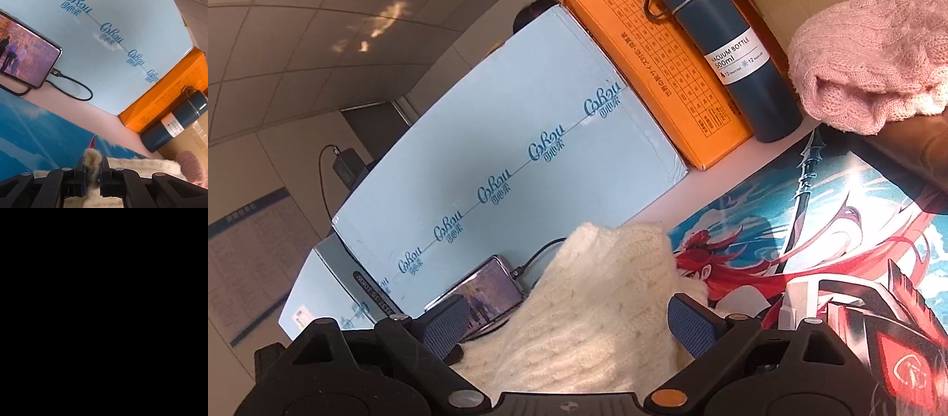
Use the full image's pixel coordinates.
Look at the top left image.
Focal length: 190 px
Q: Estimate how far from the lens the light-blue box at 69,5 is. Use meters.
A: 0.233 m.
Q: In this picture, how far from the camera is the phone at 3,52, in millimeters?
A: 216 mm.
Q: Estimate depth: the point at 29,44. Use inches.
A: 9.2 in.
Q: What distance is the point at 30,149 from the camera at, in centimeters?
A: 18.0 cm.
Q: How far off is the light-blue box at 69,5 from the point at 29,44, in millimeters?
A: 77 mm.
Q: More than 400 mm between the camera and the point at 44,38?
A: No.
